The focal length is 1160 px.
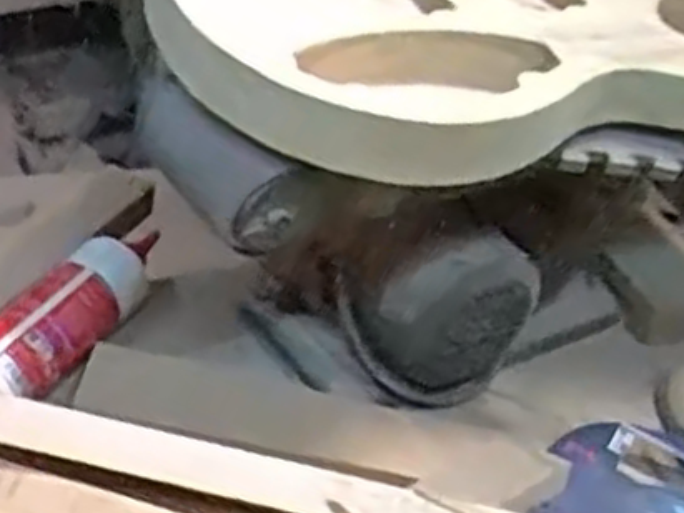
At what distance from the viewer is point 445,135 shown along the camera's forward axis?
62.5 cm

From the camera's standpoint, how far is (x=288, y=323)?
922mm

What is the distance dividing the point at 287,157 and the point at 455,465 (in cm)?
26.7

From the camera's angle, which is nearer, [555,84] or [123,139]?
[555,84]

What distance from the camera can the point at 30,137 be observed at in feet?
6.259

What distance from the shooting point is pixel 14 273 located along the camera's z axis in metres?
1.435

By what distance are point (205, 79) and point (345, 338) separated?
30.5 centimetres

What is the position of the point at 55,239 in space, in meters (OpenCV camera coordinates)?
(-0.357, -0.022, 1.421)

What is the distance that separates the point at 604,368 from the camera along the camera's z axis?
986 millimetres

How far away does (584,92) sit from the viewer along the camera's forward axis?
0.703 metres

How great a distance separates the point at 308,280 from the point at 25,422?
0.299 meters

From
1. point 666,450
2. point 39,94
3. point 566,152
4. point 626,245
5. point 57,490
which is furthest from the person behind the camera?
point 39,94

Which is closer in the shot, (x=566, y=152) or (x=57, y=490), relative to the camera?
(x=57, y=490)

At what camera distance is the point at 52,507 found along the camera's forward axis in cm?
65.0

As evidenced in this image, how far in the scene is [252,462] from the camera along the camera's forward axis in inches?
26.26

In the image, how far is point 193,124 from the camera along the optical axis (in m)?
0.691

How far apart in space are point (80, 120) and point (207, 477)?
4.330 feet

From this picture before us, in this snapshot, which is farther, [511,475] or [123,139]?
[123,139]

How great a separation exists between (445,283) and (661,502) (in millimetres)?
214

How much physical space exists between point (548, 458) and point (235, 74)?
354mm

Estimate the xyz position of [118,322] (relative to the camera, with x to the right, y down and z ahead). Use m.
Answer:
(-0.171, 0.050, 0.878)

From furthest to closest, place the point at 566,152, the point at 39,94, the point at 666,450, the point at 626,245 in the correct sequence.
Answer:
the point at 39,94
the point at 626,245
the point at 666,450
the point at 566,152

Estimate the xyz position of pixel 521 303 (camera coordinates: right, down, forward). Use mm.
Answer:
(132, 36, 885)
